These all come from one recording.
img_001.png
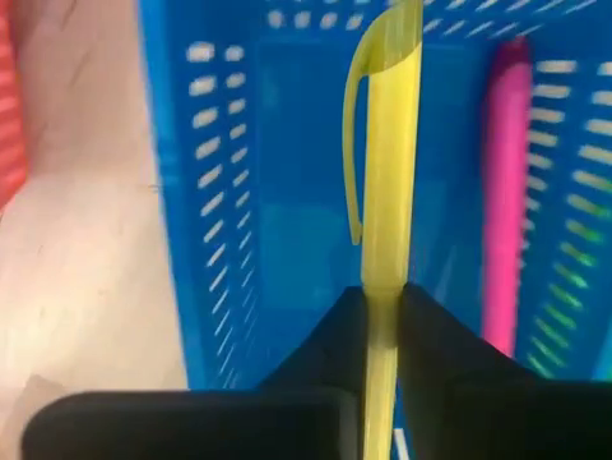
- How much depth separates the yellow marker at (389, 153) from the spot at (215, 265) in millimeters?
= 24
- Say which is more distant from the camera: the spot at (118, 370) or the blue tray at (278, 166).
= spot at (118, 370)
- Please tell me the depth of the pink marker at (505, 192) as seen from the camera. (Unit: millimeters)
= 122
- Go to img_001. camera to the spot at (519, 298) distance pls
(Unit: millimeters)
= 135
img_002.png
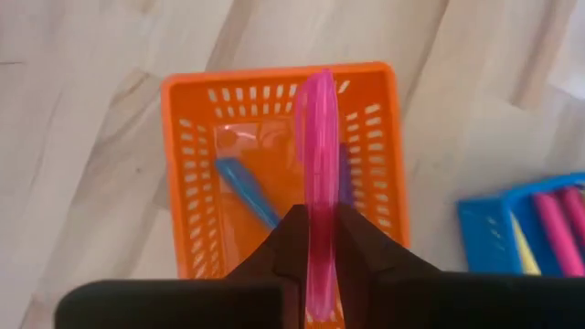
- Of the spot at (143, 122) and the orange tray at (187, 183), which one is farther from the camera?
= spot at (143, 122)
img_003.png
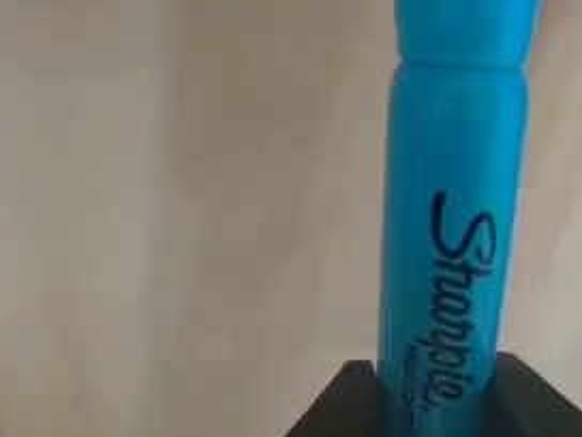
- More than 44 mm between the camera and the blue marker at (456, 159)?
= yes
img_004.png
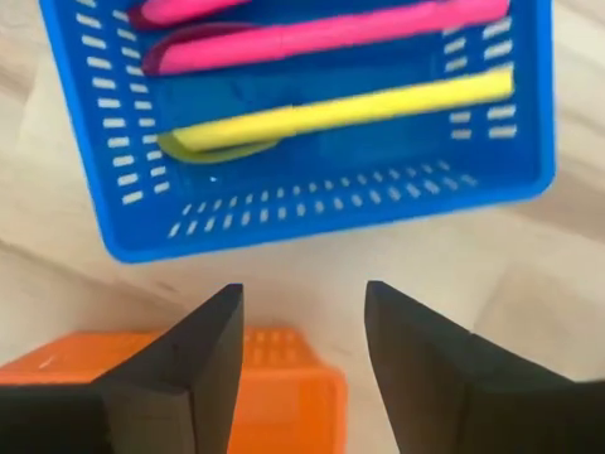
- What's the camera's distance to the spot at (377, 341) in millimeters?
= 97
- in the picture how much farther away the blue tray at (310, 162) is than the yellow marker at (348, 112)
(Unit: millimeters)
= 37
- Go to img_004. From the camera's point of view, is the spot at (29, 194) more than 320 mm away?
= no
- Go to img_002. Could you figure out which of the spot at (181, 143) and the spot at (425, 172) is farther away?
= spot at (425, 172)
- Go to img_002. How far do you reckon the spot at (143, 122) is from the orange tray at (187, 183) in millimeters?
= 68
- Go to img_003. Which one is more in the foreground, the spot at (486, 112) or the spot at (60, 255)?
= spot at (486, 112)
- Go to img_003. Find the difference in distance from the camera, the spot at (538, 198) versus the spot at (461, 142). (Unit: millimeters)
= 124
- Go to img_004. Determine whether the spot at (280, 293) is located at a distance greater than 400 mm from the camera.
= no
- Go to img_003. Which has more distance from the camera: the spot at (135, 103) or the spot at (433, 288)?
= spot at (135, 103)
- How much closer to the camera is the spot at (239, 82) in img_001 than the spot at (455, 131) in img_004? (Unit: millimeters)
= 60
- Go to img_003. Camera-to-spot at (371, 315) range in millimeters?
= 209
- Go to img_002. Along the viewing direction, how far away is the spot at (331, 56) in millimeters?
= 200
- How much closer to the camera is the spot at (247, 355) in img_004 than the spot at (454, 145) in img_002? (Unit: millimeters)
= 40
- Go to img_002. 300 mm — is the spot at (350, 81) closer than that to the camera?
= yes
